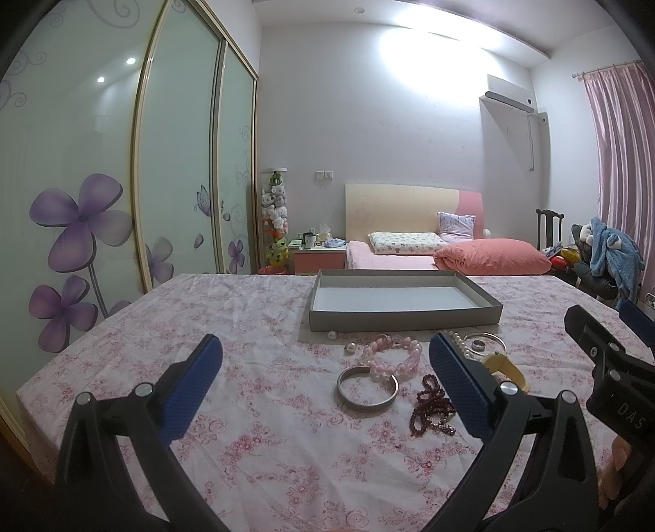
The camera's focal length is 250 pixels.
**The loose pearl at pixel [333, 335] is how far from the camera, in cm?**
Looks like 35.9 cm.

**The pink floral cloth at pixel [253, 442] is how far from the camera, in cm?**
Looks like 17.7 cm.

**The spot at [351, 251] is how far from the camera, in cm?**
Looks like 212.5 cm.

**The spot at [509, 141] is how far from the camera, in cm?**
Looks like 212.9 cm.

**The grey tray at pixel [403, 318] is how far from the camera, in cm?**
Looks like 35.9 cm.

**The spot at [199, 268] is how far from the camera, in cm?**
Looks like 141.3 cm.

